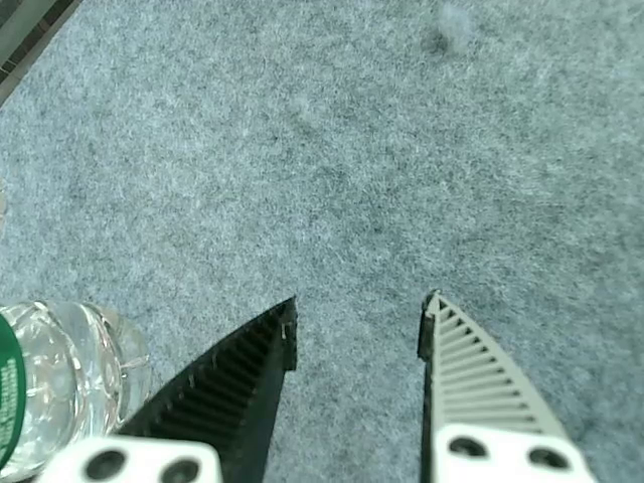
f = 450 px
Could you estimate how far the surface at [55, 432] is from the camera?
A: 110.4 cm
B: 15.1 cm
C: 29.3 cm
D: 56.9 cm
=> B
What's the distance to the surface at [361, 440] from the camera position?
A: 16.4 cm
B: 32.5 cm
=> A
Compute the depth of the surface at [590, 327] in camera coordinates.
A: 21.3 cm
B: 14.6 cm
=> B
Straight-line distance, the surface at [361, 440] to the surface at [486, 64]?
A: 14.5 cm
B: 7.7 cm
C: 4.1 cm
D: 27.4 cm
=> A
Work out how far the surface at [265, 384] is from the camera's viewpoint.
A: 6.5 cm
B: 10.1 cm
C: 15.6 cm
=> B
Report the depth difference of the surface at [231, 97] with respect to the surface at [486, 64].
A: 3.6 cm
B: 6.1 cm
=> A
